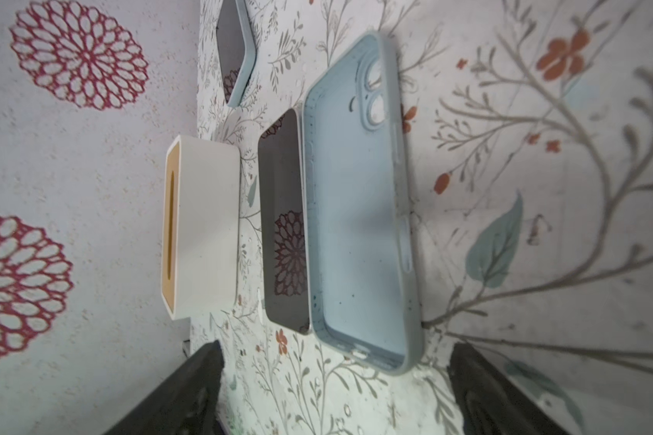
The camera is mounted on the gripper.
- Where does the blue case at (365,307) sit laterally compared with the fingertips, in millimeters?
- right: 14 millimeters
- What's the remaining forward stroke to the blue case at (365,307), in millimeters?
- about 39 millimeters
